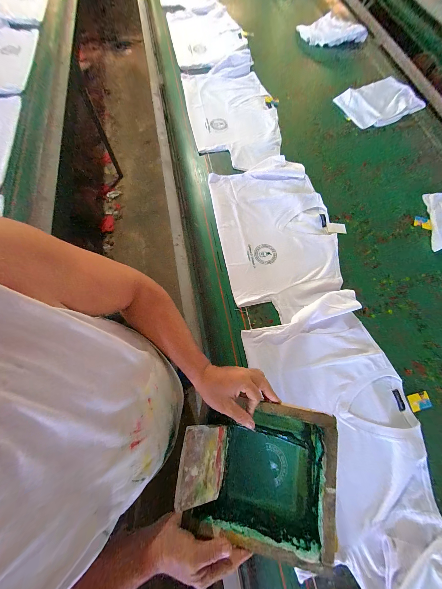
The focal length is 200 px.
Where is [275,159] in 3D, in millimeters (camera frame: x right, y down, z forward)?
(211, -520, 775)

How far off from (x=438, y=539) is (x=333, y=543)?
0.302 metres

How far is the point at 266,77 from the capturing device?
1074mm

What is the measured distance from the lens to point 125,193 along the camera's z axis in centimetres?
185.6

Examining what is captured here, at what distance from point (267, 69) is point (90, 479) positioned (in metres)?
1.721

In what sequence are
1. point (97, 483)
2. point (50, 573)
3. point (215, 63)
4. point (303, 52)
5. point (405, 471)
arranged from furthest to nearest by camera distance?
point (303, 52) → point (215, 63) → point (405, 471) → point (97, 483) → point (50, 573)

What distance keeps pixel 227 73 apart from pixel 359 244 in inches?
40.52

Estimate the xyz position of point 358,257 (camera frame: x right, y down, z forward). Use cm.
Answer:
(46.5, -12.6, 67.8)

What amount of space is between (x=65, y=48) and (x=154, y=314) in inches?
68.69

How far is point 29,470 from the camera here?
18.0cm

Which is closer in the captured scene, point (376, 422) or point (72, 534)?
point (72, 534)

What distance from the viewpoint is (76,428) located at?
0.722ft

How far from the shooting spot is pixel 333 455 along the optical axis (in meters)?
0.365

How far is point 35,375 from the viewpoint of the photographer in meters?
0.185

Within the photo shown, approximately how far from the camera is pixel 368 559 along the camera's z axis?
42.8cm

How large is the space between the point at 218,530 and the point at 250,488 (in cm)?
8.4

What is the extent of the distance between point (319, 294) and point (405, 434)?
39.6cm

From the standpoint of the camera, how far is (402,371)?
1.831 ft

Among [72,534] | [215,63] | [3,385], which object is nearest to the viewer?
[3,385]

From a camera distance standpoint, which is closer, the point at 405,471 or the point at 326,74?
the point at 405,471

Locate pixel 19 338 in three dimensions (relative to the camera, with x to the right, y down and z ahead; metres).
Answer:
(-0.177, 0.038, 0.177)

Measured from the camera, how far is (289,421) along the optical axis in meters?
0.421
